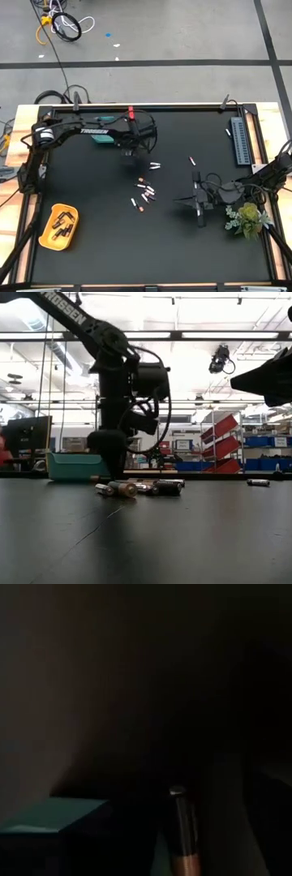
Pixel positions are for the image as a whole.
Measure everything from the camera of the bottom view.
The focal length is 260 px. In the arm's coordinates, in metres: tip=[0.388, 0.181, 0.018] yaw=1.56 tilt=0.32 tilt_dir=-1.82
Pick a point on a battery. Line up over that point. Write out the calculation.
Battery: pixel (181, 826)
Where the gripper would land: (206, 767)
Offset right in the image: about -0.011 m
Offset up in the image: about -0.031 m
Image right, in the arm's axes = (cos(yaw), sin(yaw)) = (cos(1.56), sin(1.56)) = (0.011, 1.000)
Image up, in the arm's axes = (-sin(yaw), cos(yaw)) = (-1.000, 0.011)
Move = offset right * image right + offset up * image up = -0.011 * (0.011, 1.000) + (-0.031) * (-1.000, 0.011) = (0.031, -0.011) m
Goal = tip + move = (0.388, 0.181) + (0.031, -0.011) = (0.419, 0.170) m
Distance to move = sqrt(0.031^2 + (-0.011)^2) = 0.033 m
Lined up before the move (within 0.02 m)? 0.033 >= 0.02, so no
